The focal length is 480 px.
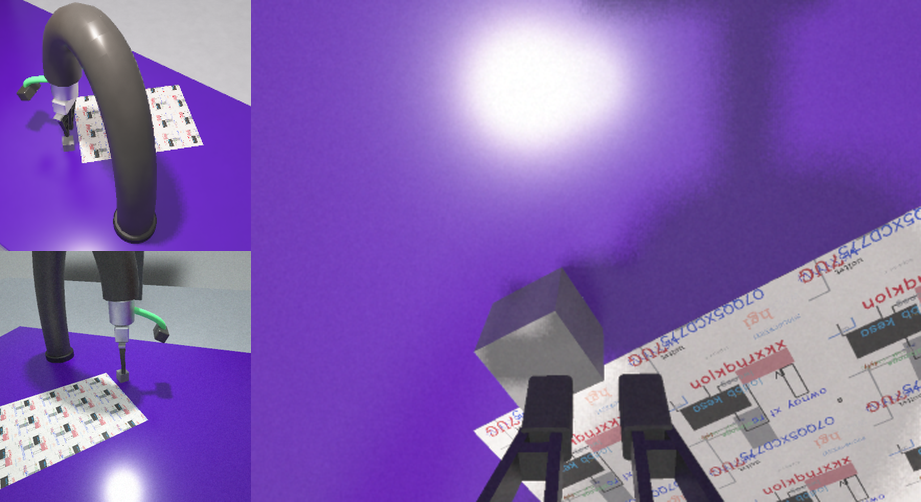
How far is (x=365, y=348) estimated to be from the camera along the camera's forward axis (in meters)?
0.163

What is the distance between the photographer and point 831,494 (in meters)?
0.187

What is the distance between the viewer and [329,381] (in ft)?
0.556

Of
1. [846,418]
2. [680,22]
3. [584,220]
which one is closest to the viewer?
[680,22]

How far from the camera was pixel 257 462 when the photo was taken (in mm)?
186

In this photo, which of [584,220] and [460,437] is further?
[460,437]

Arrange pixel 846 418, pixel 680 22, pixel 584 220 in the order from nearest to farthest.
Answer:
pixel 680 22, pixel 584 220, pixel 846 418

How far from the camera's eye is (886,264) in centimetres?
14.6

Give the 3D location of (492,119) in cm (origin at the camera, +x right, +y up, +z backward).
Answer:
(-2.6, 3.6, -13.1)

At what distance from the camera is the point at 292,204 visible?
0.142m

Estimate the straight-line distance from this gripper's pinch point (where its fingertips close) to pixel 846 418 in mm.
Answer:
107

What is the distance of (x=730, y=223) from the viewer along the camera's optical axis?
0.466ft

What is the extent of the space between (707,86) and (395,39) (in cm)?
8.2

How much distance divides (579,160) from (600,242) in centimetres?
2.6

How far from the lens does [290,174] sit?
0.139 m

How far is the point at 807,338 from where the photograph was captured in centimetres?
15.7

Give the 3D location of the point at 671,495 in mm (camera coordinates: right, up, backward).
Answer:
(34, -97, -189)

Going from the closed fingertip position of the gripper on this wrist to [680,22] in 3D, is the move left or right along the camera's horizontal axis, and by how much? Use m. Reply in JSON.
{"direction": "right", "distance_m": 0.021}

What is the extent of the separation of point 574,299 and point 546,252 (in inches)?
0.65

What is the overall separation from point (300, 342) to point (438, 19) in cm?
11.6

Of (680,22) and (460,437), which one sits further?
(460,437)

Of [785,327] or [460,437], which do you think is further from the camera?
[460,437]

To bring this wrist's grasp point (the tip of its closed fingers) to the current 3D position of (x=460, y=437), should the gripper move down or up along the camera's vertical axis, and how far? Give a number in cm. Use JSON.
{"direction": "down", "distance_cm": 3.5}

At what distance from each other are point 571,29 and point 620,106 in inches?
0.91

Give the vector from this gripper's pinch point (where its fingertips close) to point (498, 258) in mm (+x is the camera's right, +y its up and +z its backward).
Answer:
(-29, 32, -29)

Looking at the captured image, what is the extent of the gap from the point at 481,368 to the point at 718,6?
13.2 cm

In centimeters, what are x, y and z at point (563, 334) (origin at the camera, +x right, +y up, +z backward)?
(-0.6, -2.3, -12.8)
